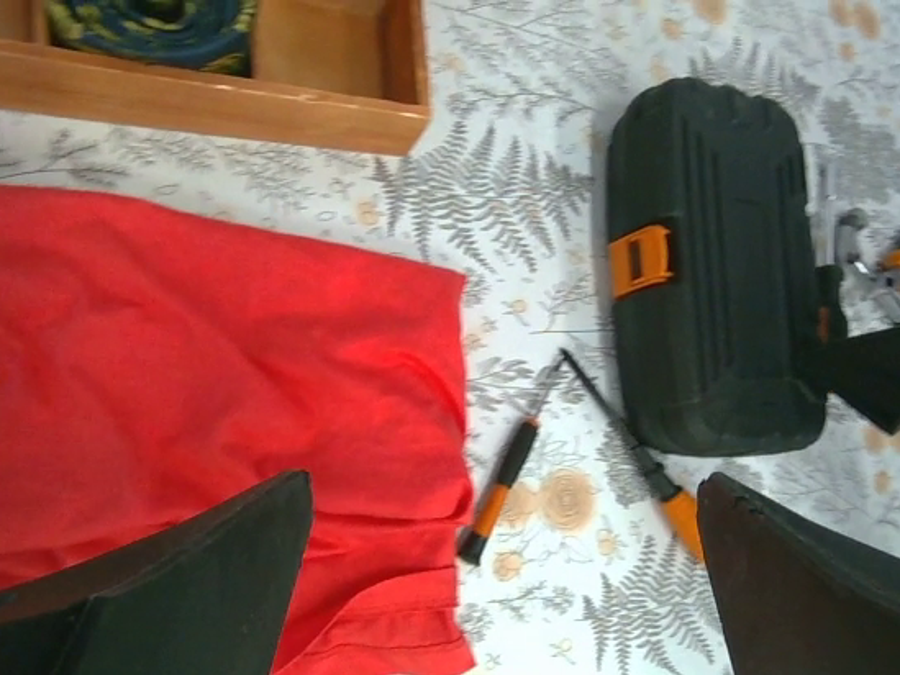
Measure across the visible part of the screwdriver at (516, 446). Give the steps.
Physical size ≈ 13.7 cm
Edges: (465, 561), (554, 363)
Size in pixels = sqrt((554 - 465)^2 + (561 - 363)^2) = 217 px
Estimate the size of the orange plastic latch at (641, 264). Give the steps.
Physical size ≈ 3.7 cm
Edges: (638, 229), (644, 286)
Size in pixels = sqrt((644 - 638)^2 + (286 - 229)^2) = 57 px
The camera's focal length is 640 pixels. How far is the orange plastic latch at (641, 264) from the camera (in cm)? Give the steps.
Distance from the camera = focal length * physical size / size in pixels = 640 * 3.7 / 57 = 41.5 cm
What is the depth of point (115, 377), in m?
0.276
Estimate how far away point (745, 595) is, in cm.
11.8
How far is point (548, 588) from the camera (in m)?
0.395
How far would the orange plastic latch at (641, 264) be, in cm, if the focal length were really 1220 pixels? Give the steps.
Distance from the camera = focal length * physical size / size in pixels = 1220 * 3.7 / 57 = 79.2 cm
